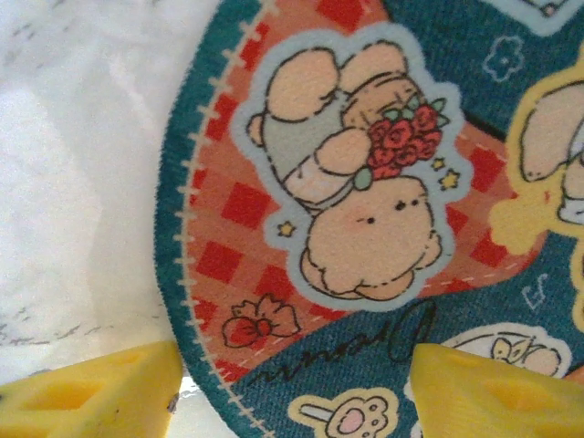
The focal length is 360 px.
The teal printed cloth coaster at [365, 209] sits 8 cm from the camera.
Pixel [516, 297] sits 9 cm from the camera.
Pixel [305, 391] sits 10 cm from the camera.
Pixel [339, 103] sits 7 cm from the camera.
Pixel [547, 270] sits 9 cm from the camera.
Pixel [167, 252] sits 8 cm from the camera.
